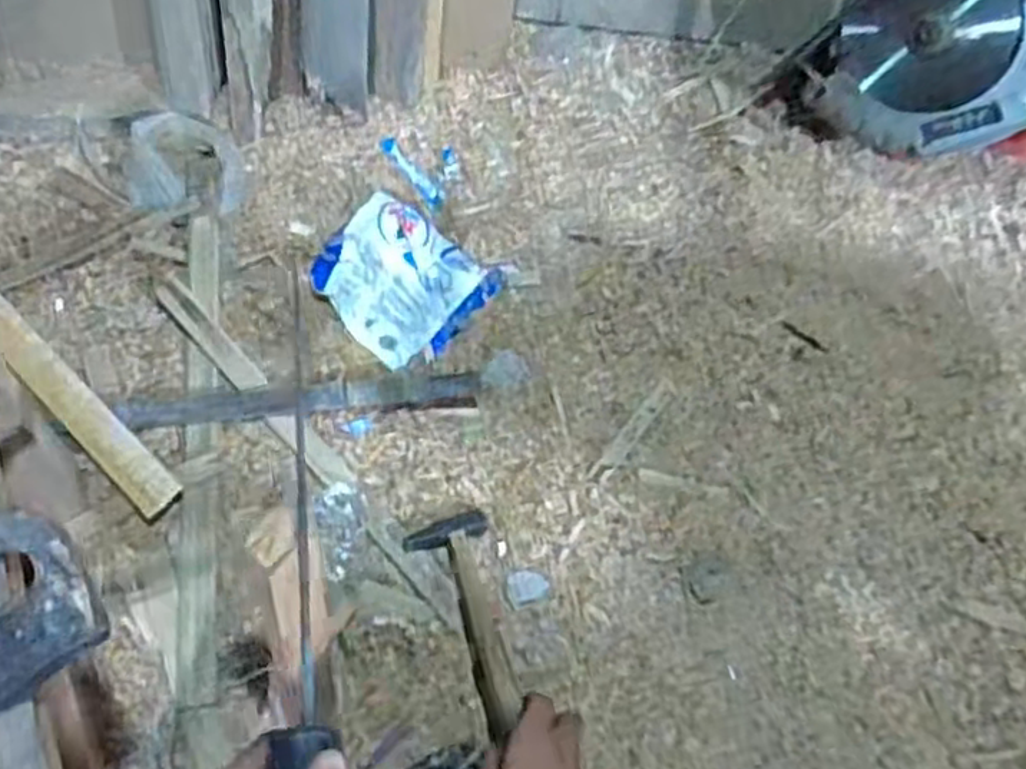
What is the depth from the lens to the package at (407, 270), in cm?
89.2
